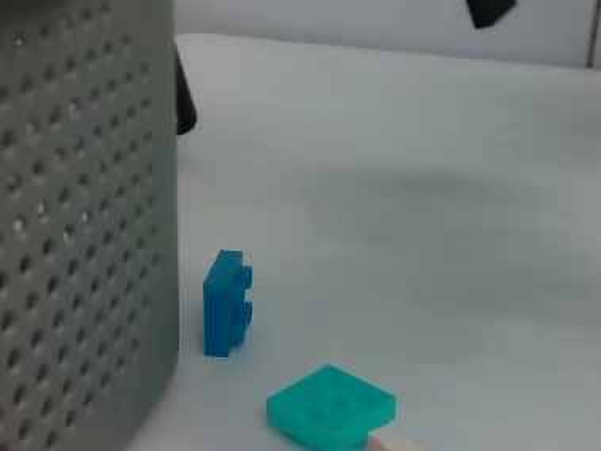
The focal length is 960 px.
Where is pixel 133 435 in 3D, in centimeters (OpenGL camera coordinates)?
(-5.6, -7.1, -32.6)

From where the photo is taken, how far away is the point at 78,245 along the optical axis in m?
0.261

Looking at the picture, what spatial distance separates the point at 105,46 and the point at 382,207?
0.903ft

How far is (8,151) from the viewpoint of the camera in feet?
0.740

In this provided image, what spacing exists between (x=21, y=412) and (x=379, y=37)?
667 mm

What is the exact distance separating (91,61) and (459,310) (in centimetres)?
21.2

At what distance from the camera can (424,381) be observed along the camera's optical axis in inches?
14.13

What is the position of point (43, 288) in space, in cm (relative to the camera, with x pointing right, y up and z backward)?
(-6.4, -1.6, -24.6)

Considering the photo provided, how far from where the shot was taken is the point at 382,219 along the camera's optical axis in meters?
0.503

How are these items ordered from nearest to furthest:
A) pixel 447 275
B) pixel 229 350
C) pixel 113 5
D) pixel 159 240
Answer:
pixel 113 5 → pixel 159 240 → pixel 229 350 → pixel 447 275

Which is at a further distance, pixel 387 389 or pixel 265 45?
pixel 265 45

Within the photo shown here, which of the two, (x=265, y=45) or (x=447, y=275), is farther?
(x=265, y=45)

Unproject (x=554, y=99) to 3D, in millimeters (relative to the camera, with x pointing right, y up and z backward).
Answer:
(187, 93, -712)

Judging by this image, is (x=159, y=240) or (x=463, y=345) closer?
(x=159, y=240)

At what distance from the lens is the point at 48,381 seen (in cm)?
25.2

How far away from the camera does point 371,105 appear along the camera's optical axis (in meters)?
0.697

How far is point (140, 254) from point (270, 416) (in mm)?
72

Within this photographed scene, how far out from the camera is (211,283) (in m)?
0.364

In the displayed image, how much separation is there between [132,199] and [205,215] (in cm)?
21.9

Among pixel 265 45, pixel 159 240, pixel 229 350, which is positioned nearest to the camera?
pixel 159 240

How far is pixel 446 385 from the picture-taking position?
1.169ft

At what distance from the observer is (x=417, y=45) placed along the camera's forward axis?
0.848 meters
